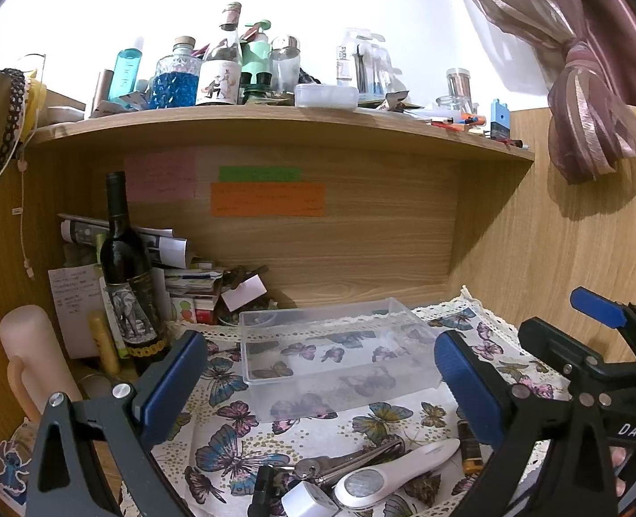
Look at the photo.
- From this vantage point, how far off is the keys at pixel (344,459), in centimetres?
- 22.7 centimetres
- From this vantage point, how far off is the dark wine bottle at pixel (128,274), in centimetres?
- 27.5 centimetres
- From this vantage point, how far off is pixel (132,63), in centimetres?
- 25.6 centimetres
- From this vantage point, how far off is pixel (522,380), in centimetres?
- 29.5 centimetres
